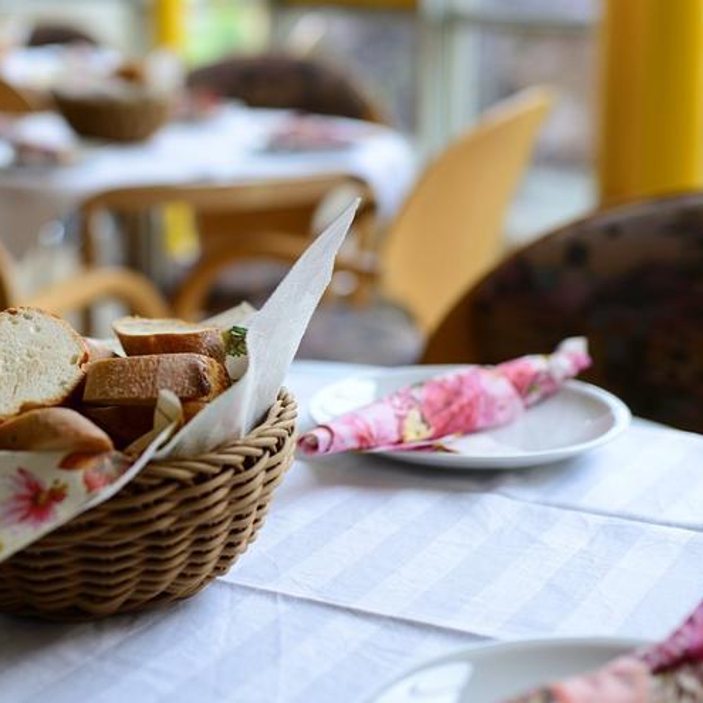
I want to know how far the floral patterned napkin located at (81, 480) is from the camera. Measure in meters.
1.05 m
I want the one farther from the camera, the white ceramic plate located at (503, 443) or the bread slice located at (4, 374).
the white ceramic plate
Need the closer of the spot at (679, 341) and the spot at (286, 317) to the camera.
the spot at (286, 317)
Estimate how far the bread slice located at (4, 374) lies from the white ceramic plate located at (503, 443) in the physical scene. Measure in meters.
0.34 m
